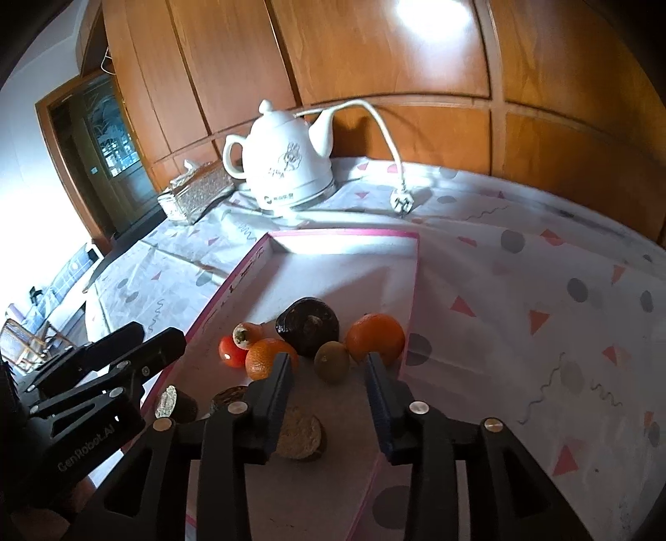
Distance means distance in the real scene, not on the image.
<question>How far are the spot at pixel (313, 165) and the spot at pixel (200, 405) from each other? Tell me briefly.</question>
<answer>Just about 14.3 inches.</answer>
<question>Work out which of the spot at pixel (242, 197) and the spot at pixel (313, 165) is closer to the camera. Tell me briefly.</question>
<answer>Going with the spot at pixel (313, 165).</answer>
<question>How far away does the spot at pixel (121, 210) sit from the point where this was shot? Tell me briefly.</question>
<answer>Estimated at 111.0 inches.</answer>
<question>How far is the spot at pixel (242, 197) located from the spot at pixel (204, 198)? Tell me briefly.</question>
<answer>Roughly 4.0 inches.</answer>
